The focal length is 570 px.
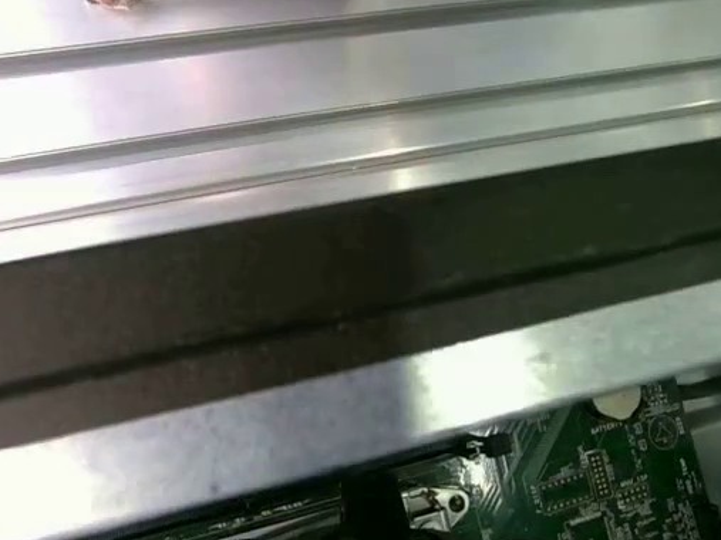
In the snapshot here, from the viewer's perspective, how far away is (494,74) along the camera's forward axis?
24.4 centimetres

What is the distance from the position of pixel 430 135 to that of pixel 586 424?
5.01 inches

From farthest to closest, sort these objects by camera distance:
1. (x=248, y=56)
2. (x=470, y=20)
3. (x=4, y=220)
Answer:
(x=470, y=20)
(x=248, y=56)
(x=4, y=220)

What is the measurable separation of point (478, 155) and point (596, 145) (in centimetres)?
5.4

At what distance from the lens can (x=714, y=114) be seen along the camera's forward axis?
26.6cm

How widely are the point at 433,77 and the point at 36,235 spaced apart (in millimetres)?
167

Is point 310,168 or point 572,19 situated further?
point 572,19

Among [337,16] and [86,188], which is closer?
[86,188]

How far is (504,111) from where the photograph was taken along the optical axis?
245mm

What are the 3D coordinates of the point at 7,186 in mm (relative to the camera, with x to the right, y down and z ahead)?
(-128, -30, 199)

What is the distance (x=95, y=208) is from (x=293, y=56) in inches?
3.83

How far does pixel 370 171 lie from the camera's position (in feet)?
0.748

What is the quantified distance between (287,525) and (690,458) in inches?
5.92

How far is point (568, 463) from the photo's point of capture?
201 mm

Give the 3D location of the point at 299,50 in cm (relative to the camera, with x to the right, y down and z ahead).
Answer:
(-2.5, -8.8, 22.7)

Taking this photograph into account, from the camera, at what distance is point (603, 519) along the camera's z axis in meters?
0.201

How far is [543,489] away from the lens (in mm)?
198

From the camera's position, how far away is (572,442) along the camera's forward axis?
0.203 m

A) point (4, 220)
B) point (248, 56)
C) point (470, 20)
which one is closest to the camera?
point (4, 220)

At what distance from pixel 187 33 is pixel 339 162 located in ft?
0.254

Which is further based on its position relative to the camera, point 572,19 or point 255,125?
point 572,19

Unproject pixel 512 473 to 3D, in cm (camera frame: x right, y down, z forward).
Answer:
(5.3, 7.1, 19.6)

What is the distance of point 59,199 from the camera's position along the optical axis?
203mm
